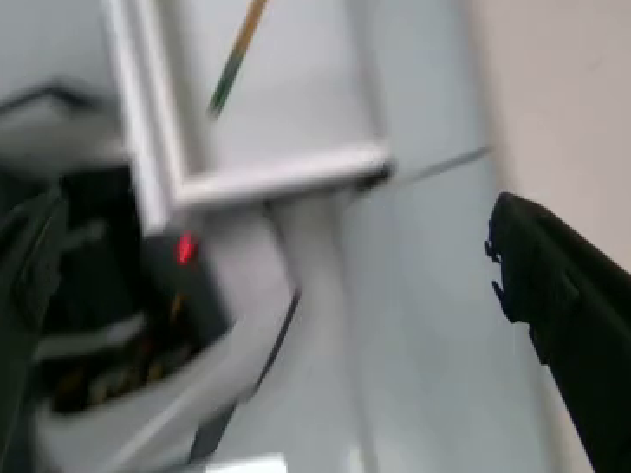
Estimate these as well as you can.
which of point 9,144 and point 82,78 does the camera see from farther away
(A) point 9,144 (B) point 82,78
(B) point 82,78
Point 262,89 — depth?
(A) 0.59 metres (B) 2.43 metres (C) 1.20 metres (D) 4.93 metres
(A) 0.59 metres
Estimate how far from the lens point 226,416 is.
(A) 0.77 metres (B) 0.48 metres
(A) 0.77 metres
